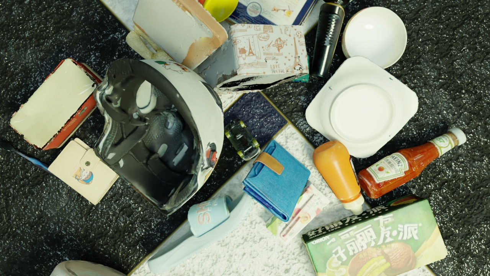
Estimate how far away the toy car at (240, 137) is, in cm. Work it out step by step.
Edge pixels: (228, 122), (254, 157)
Real span ≈ 8.1 cm
Span in pixels = √((254 − 228)² + (157 − 122)²) = 44 px
Focal length ≈ 350 px
Distance = focal length × real span / span in pixels = 350 × 8.1 / 44 = 64.4 cm
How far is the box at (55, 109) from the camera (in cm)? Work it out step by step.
Edge pixels: (92, 69), (27, 142)
Real span ≈ 18.1 cm
Span in pixels = √((92 − 27)² + (142 − 69)²) = 98 px
Distance = focal length × real span / span in pixels = 350 × 18.1 / 98 = 64.6 cm
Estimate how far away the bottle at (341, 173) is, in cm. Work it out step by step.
Edge pixels: (324, 143), (359, 214)
Real span ≈ 15.0 cm
Span in pixels = √((359 − 324)² + (214 − 143)²) = 79 px
Distance = focal length × real span / span in pixels = 350 × 15.0 / 79 = 66.5 cm
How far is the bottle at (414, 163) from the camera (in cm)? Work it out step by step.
Edge pixels: (361, 188), (464, 133)
Real span ≈ 21.9 cm
Span in pixels = √((464 − 361)² + (188 − 133)²) = 117 px
Distance = focal length × real span / span in pixels = 350 × 21.9 / 117 = 65.5 cm
